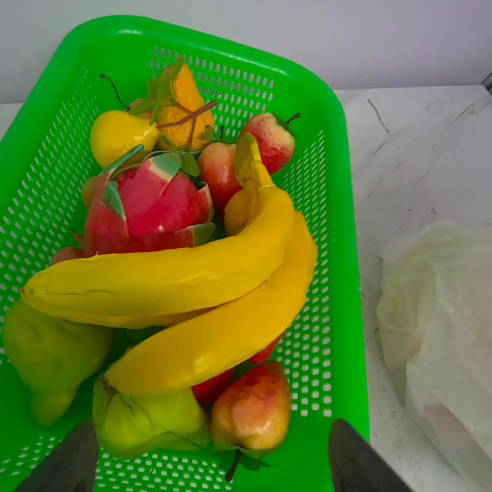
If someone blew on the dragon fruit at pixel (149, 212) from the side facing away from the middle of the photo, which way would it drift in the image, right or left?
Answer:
right
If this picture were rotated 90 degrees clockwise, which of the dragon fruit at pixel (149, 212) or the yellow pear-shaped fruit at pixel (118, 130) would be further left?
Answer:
the dragon fruit
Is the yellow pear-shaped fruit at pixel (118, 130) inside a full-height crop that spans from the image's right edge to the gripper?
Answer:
no
